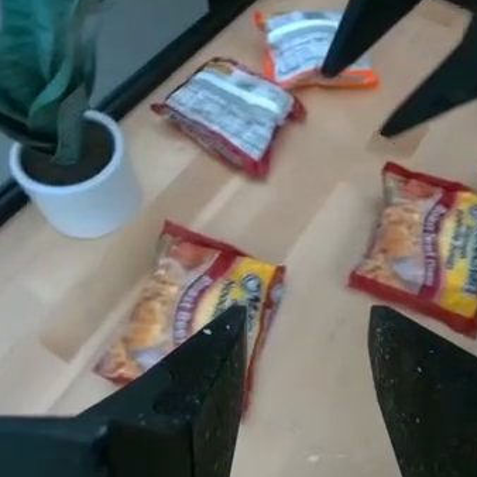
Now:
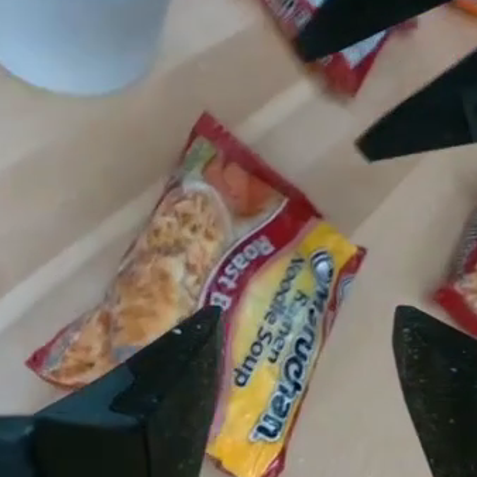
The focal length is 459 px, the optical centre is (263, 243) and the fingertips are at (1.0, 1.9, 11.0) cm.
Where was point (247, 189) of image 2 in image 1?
[193, 253]
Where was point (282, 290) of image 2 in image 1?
[221, 301]
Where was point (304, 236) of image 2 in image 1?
[233, 269]
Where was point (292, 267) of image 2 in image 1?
[226, 287]
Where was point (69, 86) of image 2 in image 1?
[99, 231]
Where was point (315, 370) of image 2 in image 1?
[261, 345]
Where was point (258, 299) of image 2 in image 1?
[206, 310]
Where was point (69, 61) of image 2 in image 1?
[92, 219]
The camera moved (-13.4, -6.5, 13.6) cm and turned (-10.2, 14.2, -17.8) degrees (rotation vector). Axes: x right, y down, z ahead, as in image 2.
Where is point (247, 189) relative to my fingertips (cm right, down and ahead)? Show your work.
In image 1: (193, 253)
Lens distortion: small
With the camera's turn undone = (193, 253) rotated by (10.2, -14.2, 17.8) degrees = (82, 127)
Disparity in x = 82 - 247 = -165 px
Pixels from centre = 82 - 263 = -181 px
Depth = (focal length * move right - pixels from centre * move ahead) / disparity = (459 * (-13.4) - (-181) * 13.6) / (-165) = (-6150.6 - (-2461.6)) / (-165) = -3689 / (-165) = 22.4 cm
Right of the camera = (x - centre x) * depth / focal length = (247 - 263) * 22.4 / 459 = -0.8 cm
Down from the camera = (y - centre y) * depth / focal length = (189 - 243) * 22.4 / 459 = -2.6 cm
Offset = (right, down, depth) - fingertips = (-0.8, -2.6, 22.4) - (1.0, 1.9, 11.0) = (-1.8, -4.5, 11.4) cm
Between the fingers? no
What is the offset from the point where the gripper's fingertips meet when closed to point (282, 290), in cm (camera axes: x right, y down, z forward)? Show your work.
In image 1: (221, 301)
Lens distortion: small
With the camera's turn undone = (221, 301) rotated by (10.2, -14.2, 17.8) degrees = (99, 186)
Disparity in x = 99 - 282 = -183 px
Pixels from centre = 99 - 263 = -164 px
Depth = (focal length * move right - pixels from centre * move ahead) / disparity = (459 * (-13.4) - (-164) * 13.6) / (-183) = (-6150.6 - (-2230.4)) / (-183) = -3920.2 / (-183) = 21.4 cm
Right of the camera = (x - centre x) * depth / focal length = (282 - 263) * 21.4 / 459 = 0.9 cm
Down from the camera = (y - centre y) * depth / focal length = (290 - 243) * 21.4 / 459 = 2.2 cm
Offset = (right, down, depth) - fingertips = (0.9, 2.2, 21.4) - (1.0, 1.9, 11.0) = (-0.1, 0.3, 10.4) cm
Between the fingers? no
